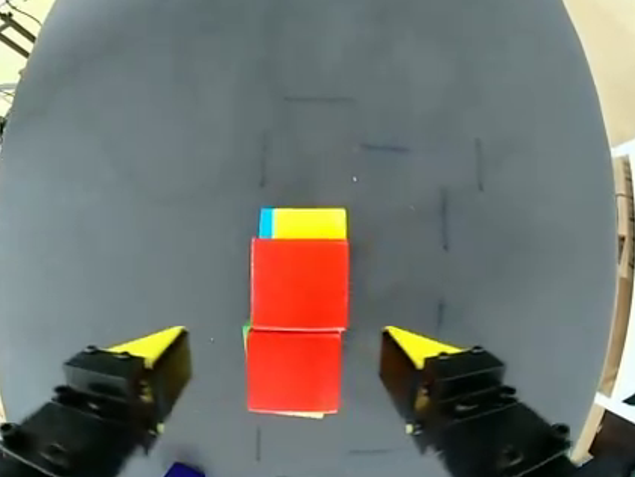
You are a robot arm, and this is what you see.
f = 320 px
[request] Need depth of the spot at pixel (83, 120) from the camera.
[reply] 22.2 cm
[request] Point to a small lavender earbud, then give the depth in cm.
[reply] can't see any small lavender earbud
